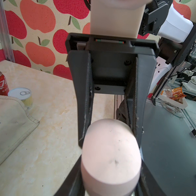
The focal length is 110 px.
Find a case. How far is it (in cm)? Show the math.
Location: (111, 152)
Edges: (81, 157), (140, 157)
Span in pixels = 140 - 81 = 59 px
Real span: about 3.7 cm
Depth = focal length * real span / span in pixels = 110 * 3.7 / 59 = 6.9 cm
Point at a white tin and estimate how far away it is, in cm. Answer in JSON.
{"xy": [22, 96], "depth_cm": 43.5}
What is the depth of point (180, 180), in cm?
43.3
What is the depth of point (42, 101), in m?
0.523
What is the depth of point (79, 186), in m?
0.073
